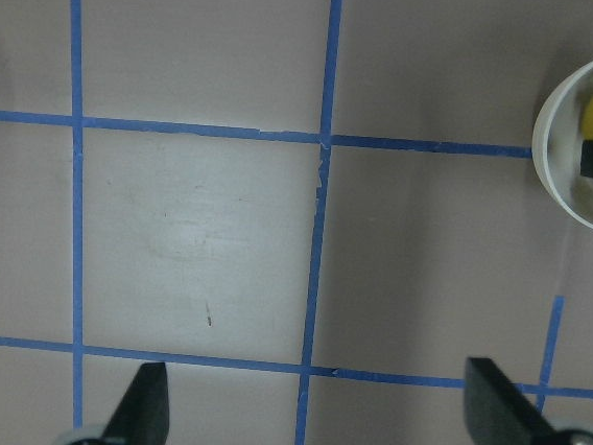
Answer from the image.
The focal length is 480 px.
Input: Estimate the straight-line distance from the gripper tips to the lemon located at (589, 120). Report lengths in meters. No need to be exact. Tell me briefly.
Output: Measured from the fingertips, the lemon located at (589, 120) is 0.40 m away.
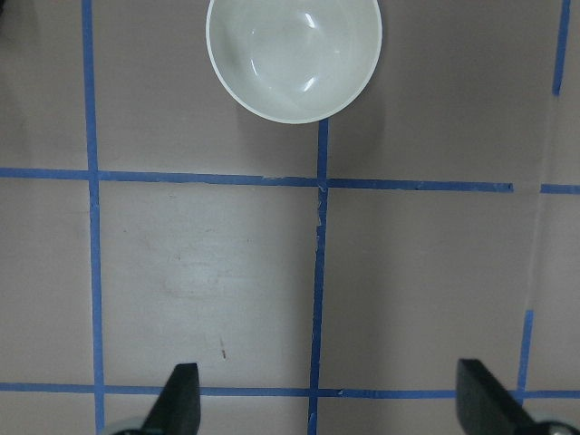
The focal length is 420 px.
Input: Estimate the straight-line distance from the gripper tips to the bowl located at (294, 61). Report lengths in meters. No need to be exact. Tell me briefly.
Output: Measured from the fingertips, the bowl located at (294, 61) is 0.34 m away.
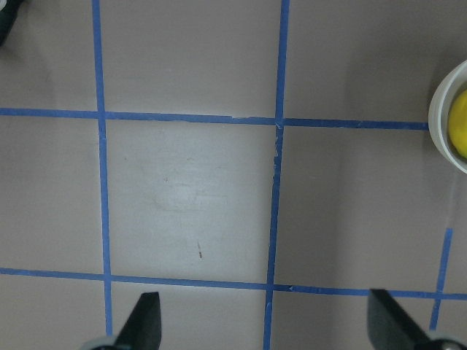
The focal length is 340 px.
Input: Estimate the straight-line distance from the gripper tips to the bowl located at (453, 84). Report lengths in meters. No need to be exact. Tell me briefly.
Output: Measured from the fingertips, the bowl located at (453, 84) is 0.38 m away.
